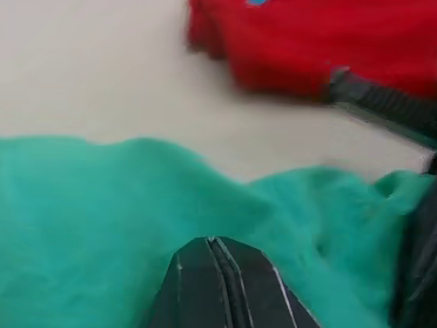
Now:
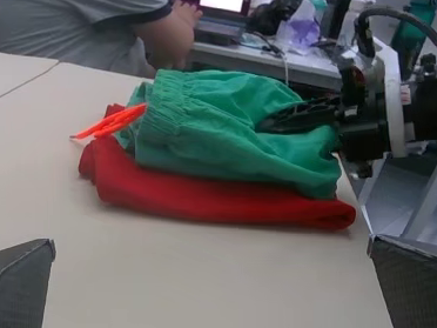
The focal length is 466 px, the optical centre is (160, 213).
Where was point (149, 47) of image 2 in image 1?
out of view
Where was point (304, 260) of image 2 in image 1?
out of view
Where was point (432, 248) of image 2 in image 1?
on the gripper
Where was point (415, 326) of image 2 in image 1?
on the gripper
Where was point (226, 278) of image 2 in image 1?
out of view
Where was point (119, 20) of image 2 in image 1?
out of view
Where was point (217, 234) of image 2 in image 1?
out of view
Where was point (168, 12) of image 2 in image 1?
out of view
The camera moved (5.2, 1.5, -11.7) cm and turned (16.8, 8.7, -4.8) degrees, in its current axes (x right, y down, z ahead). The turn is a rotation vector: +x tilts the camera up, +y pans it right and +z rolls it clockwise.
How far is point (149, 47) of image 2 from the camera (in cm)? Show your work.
Same point in image 1: out of view, so can't triangulate
Depth by eye ~ 101.2 cm
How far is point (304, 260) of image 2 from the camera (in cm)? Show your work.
Same point in image 1: out of view, so can't triangulate
Depth by eye ~ 30.9 cm
